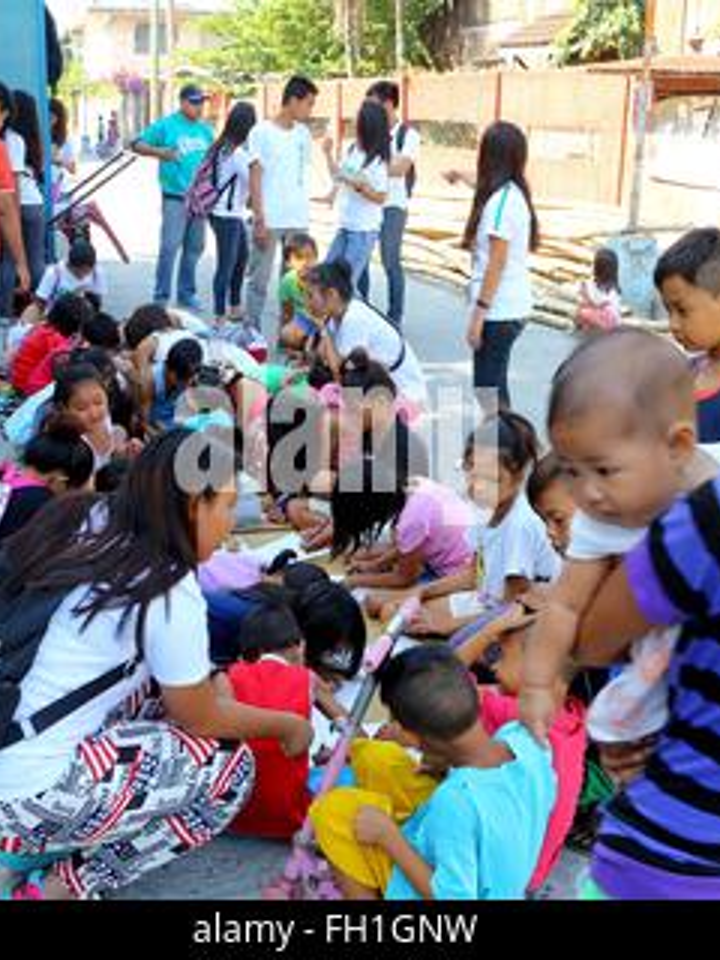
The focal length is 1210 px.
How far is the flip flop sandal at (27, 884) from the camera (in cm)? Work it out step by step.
Endpoints: (6, 885), (43, 884)
Actual size ≈ 8.3 cm
Size in the image = √((43 - 6)² + (885 - 884)²) = 37 px
Distance = focal length × actual size / size in the image = 1210 × 8.3 / 37 = 271.4 cm
